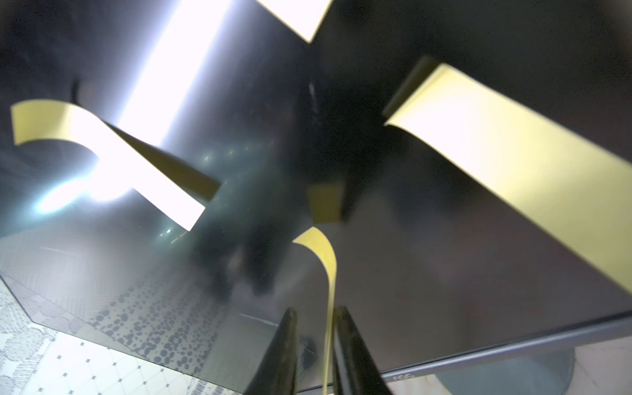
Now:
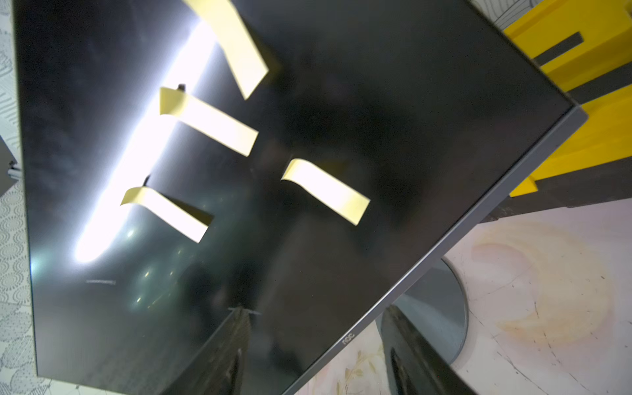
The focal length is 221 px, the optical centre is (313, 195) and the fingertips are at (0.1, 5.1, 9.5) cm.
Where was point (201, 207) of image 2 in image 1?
[194, 163]
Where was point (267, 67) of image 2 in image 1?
out of view
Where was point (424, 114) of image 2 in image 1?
out of view
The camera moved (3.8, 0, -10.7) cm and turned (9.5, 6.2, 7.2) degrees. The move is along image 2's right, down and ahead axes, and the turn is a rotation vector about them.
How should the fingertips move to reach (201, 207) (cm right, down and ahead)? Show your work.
Match in image 1: (194, 163)
Lens distortion: small
Corrected for the turn = (194, 163) rotated by (-9.5, -6.2, -7.2) degrees = (161, 217)
Parallax in x = 161 - 201 = -40 px
Pixels from centre = 161 - 313 = -152 px
Depth = (focal length × move right - pixels from centre × move ahead) / parallax = (221 × 3.8 - (-152) × (-10.7)) / (-40) = (839.8 - 1626.4) / (-40) = -786.6 / (-40) = 19.7 cm
Right of the camera = (x - centre x) × depth / focal length = (201 - 313) × 19.7 / 221 = -10.0 cm
Down from the camera = (y - centre y) × depth / focal length = (207 - 195) × 19.7 / 221 = 1.1 cm
Offset = (right, down, depth) - fingertips = (-10.0, 1.1, 19.7) - (0.1, 5.1, 9.5) = (-10.1, -4.0, 10.2) cm
Would the fingertips close on that exact spot? no
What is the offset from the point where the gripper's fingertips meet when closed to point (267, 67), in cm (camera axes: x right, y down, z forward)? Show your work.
Match in image 1: out of view, so can't triangulate
Depth by eye ≈ 14.9 cm
Right of the camera ≈ -3.1 cm
Down from the camera ≈ -8.0 cm
Offset = (right, down, depth) - fingertips = (-3.1, -8.0, 14.9) - (0.1, 5.1, 9.5) = (-3.2, -13.1, 5.4) cm
Would the fingertips close on that exact spot? no
